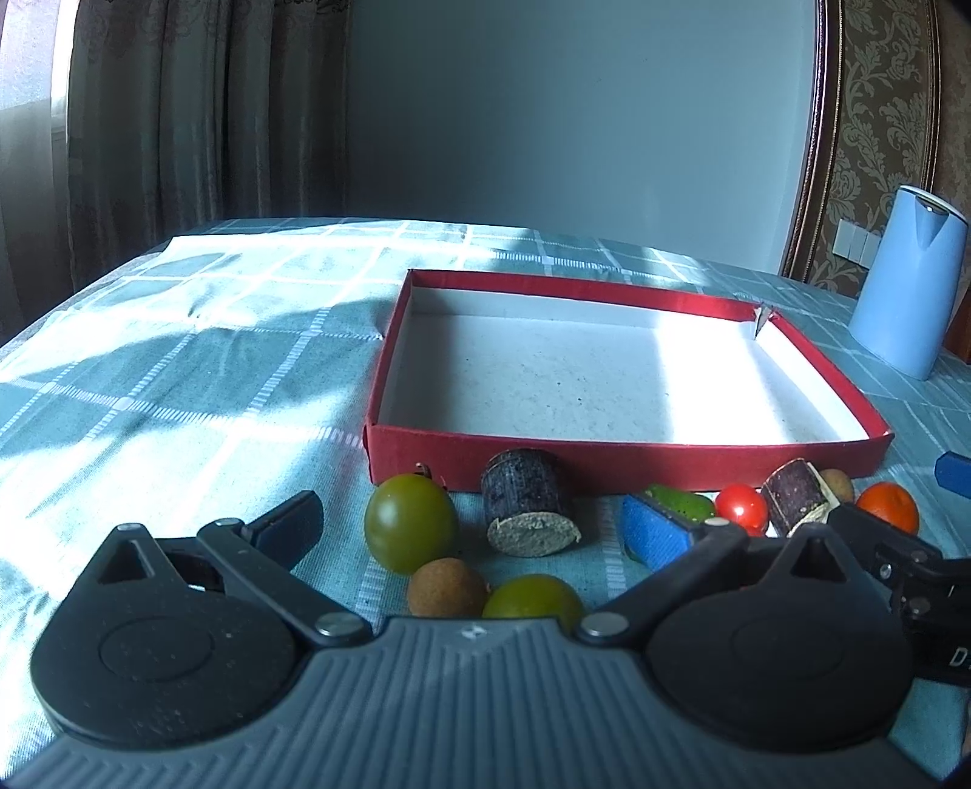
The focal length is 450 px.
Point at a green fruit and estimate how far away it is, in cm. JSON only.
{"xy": [409, 516], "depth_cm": 14.3}
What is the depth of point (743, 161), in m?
0.852
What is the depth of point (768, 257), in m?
0.938
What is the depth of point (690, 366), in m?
0.301
